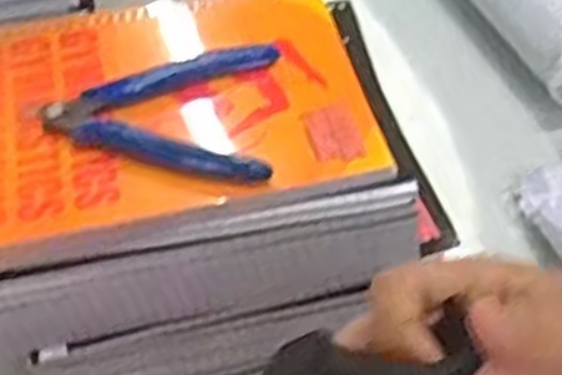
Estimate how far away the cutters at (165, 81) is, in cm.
46.5
